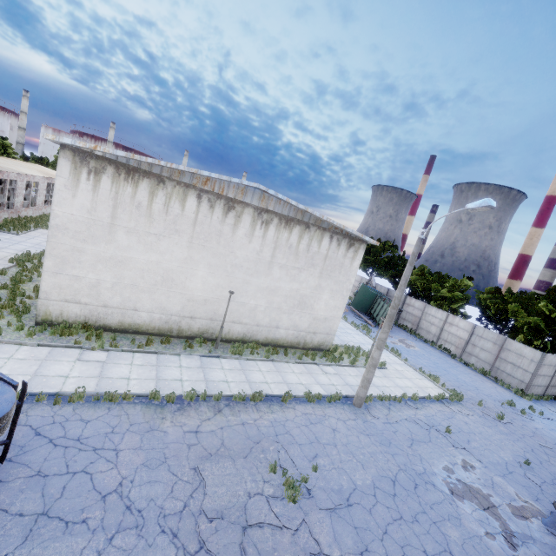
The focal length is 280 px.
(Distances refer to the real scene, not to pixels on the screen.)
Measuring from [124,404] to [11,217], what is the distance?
31977mm

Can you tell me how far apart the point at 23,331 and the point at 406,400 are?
63.0 ft

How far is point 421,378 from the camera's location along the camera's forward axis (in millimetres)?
19688

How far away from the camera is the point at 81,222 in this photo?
12117 millimetres

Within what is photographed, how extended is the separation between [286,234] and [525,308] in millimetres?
29249

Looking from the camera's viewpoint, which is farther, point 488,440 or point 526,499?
point 488,440

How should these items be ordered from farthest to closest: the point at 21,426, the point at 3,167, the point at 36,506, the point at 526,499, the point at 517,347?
1. the point at 3,167
2. the point at 517,347
3. the point at 526,499
4. the point at 21,426
5. the point at 36,506

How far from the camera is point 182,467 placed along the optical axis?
794 centimetres

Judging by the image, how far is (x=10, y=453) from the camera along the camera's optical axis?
7.00m

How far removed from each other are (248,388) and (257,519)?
18.3ft

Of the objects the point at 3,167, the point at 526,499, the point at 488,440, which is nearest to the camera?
the point at 526,499

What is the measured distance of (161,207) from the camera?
13.1 m

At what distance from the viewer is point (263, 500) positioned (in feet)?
25.2

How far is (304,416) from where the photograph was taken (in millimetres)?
11766

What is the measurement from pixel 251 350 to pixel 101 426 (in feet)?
26.9

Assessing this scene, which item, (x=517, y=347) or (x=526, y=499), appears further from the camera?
(x=517, y=347)

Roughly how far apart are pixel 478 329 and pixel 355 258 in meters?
17.8

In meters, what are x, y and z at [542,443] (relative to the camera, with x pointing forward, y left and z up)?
(15.51, -14.76, -9.23)

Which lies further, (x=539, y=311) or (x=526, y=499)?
(x=539, y=311)

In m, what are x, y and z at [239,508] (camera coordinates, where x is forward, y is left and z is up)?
(7.29, 1.01, -6.05)

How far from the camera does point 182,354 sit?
13.5 m

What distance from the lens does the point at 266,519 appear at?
7.16 metres

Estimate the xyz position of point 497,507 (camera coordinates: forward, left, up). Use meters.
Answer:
(9.91, -7.82, -8.19)
